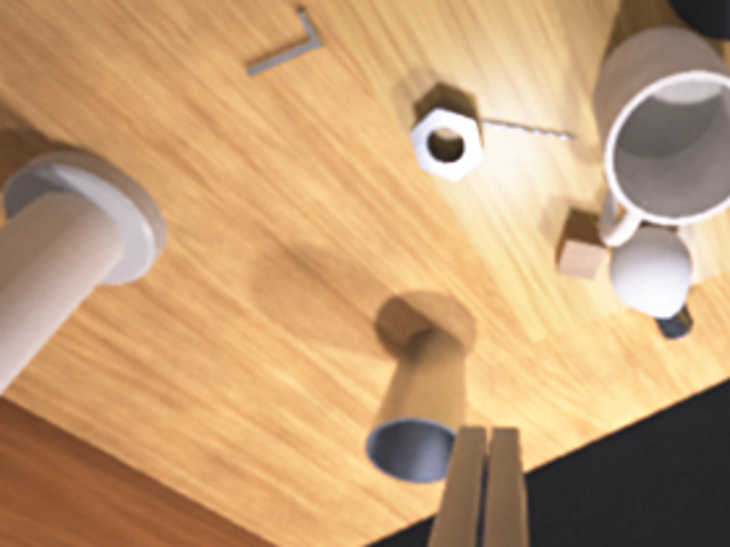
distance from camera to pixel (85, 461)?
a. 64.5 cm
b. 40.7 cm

a. 64.5 cm

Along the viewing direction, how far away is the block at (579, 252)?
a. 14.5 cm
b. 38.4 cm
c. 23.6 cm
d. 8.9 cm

b. 38.4 cm

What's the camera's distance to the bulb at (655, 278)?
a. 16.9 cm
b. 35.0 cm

b. 35.0 cm

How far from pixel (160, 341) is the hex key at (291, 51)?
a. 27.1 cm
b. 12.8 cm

a. 27.1 cm

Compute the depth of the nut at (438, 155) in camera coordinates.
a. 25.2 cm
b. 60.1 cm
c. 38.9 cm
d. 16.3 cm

c. 38.9 cm

